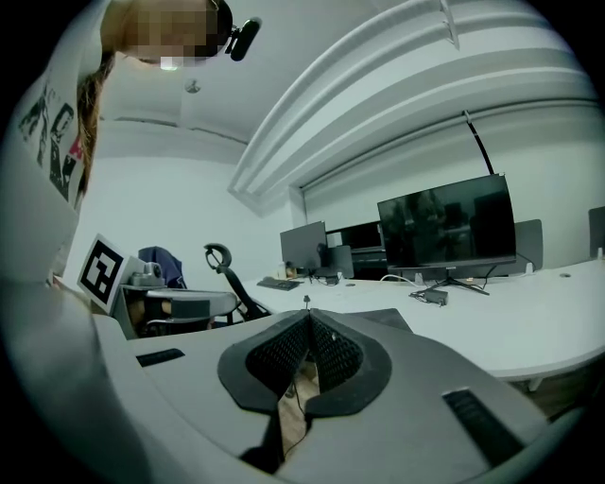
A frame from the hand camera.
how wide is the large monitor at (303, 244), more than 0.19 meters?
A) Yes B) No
A
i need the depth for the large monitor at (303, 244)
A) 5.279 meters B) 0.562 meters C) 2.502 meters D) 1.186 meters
D
